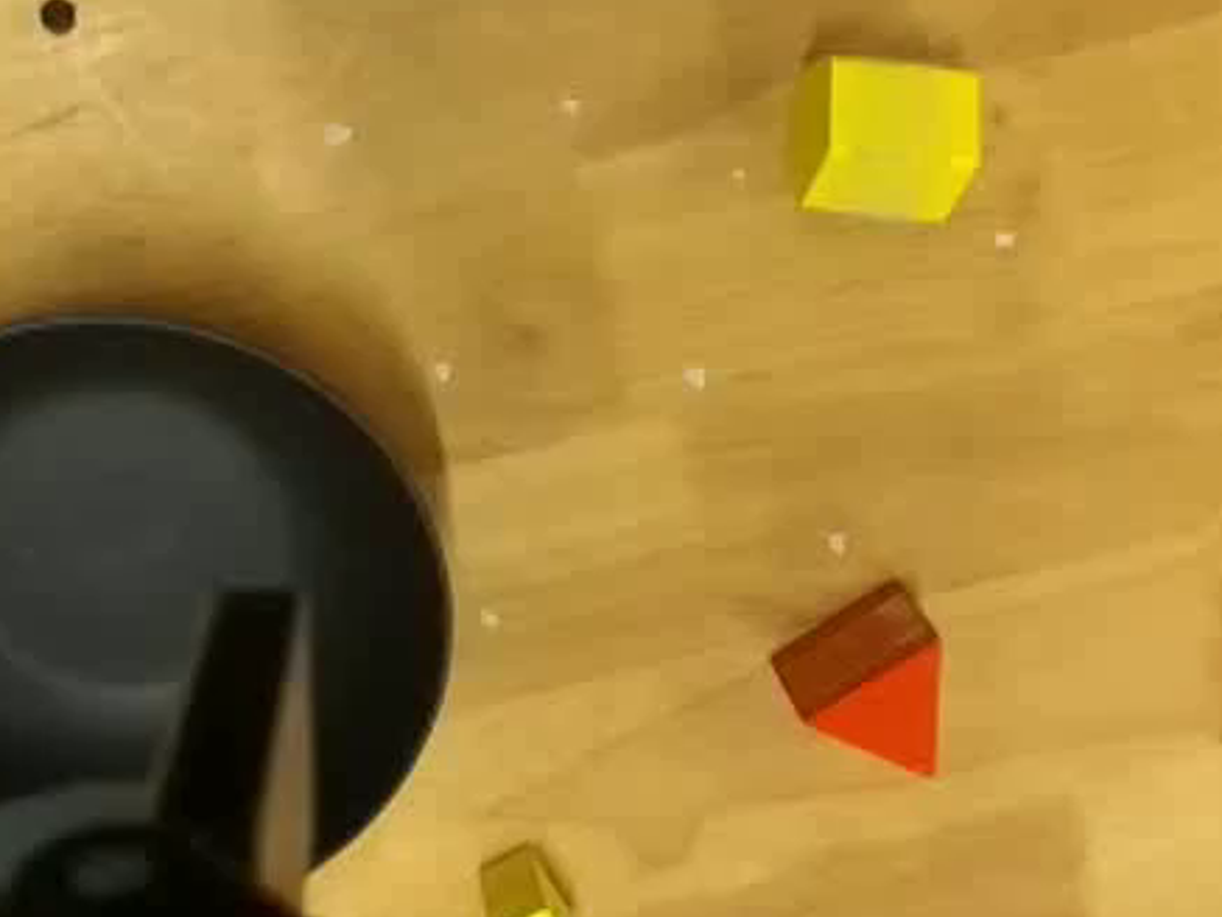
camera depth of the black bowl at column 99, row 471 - 0.561 metres.
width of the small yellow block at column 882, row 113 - 0.048 metres.
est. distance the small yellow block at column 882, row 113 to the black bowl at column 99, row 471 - 0.229 metres.
